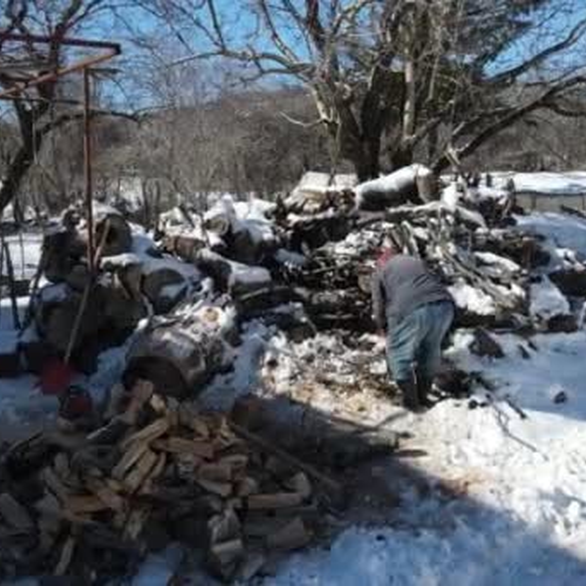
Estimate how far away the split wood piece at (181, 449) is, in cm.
422.7
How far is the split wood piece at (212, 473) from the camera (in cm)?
411.7
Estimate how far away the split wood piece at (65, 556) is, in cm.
369.1
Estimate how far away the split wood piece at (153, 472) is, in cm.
408.6
